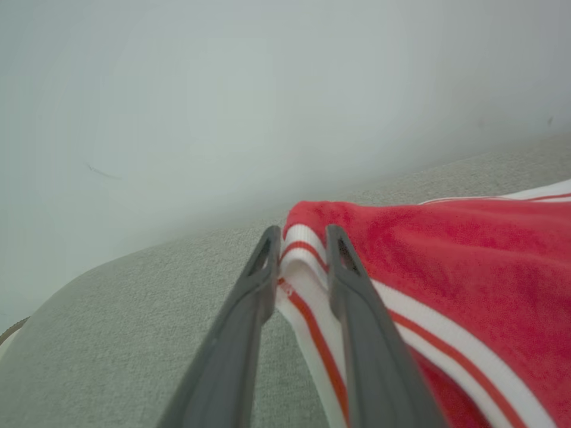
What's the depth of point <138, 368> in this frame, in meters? 0.138 m or so.
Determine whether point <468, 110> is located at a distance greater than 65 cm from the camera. no
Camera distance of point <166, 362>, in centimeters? I'd estimate 13.6 cm.
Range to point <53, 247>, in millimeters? Estimated at 375 mm.
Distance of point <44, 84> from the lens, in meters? 0.260 m.
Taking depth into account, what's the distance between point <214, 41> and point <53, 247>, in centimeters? roughly 33.7 cm
